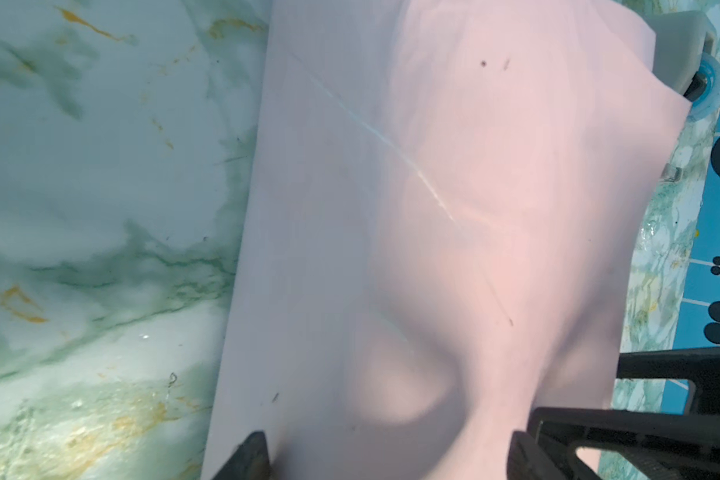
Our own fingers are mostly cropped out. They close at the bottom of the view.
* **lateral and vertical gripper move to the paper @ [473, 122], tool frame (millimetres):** right: 22; up: 66
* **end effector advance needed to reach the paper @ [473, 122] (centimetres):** 3.6
